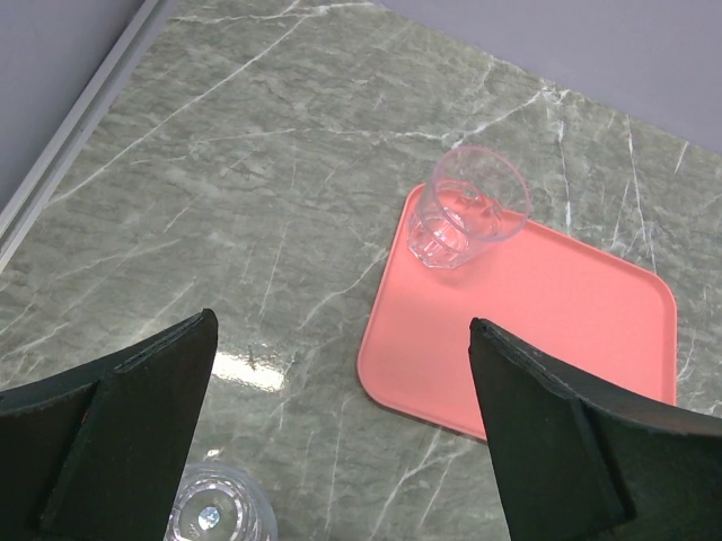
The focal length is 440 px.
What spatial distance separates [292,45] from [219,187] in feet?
0.623

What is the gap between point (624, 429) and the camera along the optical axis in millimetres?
62

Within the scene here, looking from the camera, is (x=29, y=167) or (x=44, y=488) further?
(x=29, y=167)

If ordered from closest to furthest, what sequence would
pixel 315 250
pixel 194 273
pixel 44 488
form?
pixel 44 488 < pixel 194 273 < pixel 315 250

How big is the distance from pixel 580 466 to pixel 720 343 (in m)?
0.531

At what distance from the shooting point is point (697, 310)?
47.9 centimetres

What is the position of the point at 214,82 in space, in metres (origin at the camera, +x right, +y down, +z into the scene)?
(-0.141, -0.186, 0.428)

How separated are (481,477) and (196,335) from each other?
0.312 metres

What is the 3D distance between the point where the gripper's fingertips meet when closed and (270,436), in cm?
22.3

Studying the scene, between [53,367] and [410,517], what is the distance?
28.8 cm

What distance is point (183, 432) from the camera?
123 mm

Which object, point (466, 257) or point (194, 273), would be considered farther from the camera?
point (466, 257)

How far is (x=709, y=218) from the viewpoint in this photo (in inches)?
20.95

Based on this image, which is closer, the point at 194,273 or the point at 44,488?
the point at 44,488

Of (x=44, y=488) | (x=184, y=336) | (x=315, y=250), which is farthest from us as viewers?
(x=315, y=250)

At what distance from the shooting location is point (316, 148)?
16.96 inches

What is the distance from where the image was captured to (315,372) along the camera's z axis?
1.178 feet

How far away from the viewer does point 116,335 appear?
1.093 feet

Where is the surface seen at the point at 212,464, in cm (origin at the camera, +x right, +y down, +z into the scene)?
(-10.7, 14.0, 32.0)

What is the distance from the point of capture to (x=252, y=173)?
1.329ft

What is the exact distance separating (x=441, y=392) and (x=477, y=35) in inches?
16.58

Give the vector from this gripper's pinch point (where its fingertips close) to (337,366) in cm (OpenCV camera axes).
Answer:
(-1.2, 6.0, 21.6)

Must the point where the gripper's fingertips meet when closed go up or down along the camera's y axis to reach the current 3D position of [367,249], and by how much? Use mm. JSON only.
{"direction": "up", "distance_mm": 39}

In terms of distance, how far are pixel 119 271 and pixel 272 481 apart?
203 millimetres

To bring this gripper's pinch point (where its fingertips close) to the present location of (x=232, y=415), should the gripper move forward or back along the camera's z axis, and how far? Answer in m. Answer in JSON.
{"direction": "forward", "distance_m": 0.185}

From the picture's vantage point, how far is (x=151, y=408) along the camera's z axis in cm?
10.5

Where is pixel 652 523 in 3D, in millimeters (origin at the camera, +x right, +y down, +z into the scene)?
(41, 35, 60)
